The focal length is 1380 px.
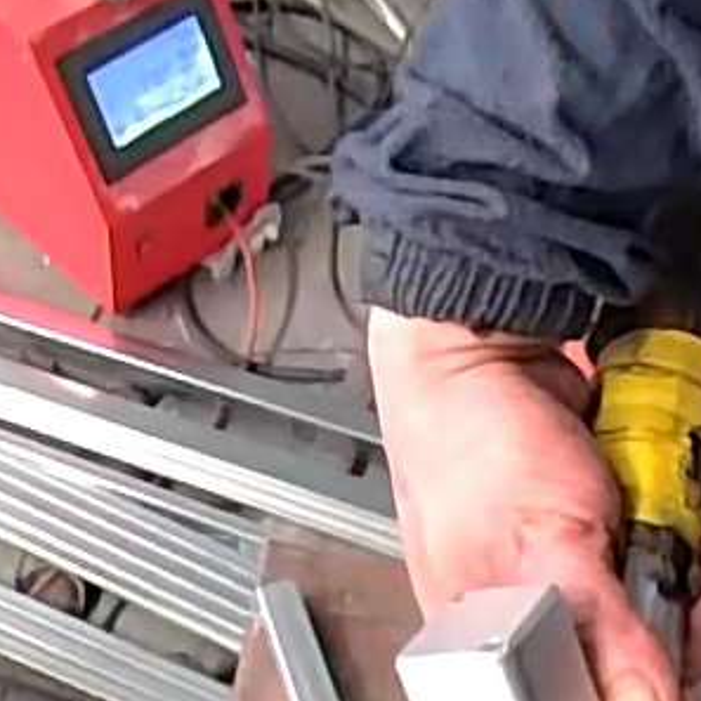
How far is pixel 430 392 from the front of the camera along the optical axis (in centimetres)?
40.4

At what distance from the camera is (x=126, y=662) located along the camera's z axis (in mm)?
1342

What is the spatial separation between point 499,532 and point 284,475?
3.543 feet

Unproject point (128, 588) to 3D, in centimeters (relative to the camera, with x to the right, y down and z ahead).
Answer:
(-22.8, 24.4, 139.7)

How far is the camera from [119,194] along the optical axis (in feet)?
5.020

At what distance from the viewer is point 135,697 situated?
1325 millimetres

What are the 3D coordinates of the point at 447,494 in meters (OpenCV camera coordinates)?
(0.028, 0.042, 0.399)

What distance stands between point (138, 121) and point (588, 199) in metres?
1.163

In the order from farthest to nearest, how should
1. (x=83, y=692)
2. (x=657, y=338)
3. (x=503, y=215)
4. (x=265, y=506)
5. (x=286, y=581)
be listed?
(x=265, y=506), (x=83, y=692), (x=286, y=581), (x=657, y=338), (x=503, y=215)

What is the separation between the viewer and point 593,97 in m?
0.388

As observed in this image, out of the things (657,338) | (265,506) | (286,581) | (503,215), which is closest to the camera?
(503,215)

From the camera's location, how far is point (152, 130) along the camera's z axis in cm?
151.8

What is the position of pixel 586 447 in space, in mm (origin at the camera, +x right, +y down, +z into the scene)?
(67, 28, 397)

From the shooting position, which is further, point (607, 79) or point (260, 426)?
point (260, 426)

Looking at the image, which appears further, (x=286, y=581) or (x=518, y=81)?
(x=286, y=581)

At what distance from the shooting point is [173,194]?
158.0 cm

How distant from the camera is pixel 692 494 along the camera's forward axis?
0.418 m

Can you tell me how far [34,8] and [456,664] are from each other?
4.109 ft

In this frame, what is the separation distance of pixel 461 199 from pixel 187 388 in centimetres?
116.4

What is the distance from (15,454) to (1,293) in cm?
21.1

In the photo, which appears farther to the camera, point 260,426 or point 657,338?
point 260,426

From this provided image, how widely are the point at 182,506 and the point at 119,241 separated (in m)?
0.323

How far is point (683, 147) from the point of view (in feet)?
1.352
